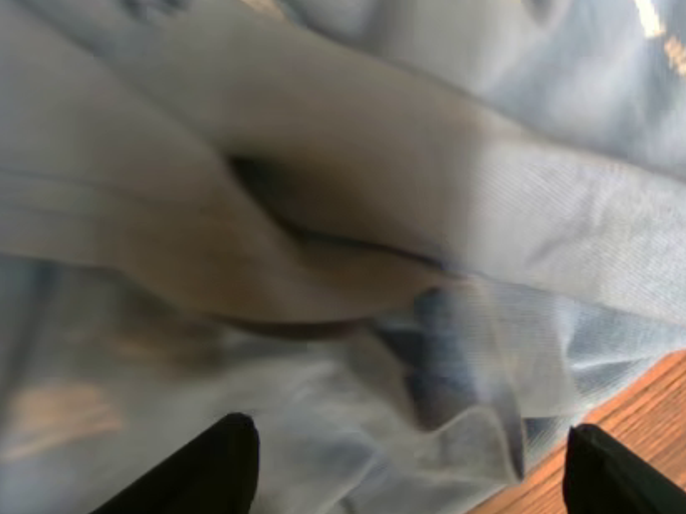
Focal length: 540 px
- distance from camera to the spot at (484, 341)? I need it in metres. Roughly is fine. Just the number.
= 0.14
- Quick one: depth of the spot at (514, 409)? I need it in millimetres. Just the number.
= 149
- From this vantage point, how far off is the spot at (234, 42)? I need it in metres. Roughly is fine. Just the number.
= 0.12
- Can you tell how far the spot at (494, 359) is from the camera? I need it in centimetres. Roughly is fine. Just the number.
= 14
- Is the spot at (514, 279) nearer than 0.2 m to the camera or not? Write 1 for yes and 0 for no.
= 1
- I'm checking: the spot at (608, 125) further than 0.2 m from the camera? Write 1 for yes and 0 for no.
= 0
